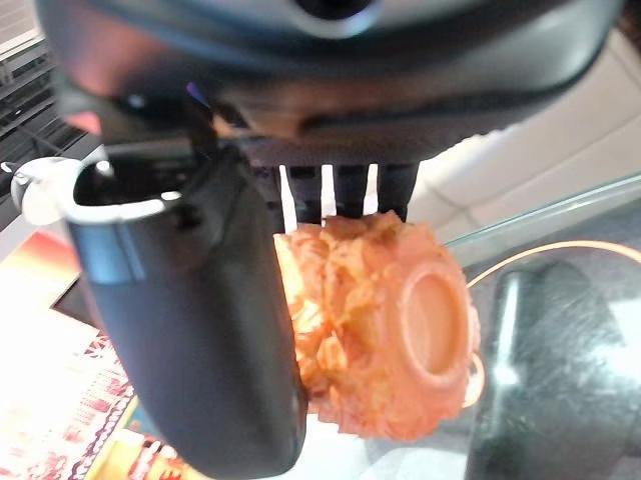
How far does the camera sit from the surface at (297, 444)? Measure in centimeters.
Depth: 7.6 cm.
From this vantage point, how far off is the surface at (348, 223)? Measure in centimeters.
Depth: 11.8 cm.
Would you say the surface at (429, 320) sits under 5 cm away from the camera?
no
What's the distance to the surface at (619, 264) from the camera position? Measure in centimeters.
19.9 cm from the camera.
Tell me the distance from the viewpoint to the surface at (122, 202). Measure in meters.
Close to 0.044 m.
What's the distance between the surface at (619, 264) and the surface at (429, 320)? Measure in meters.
Around 0.189 m.
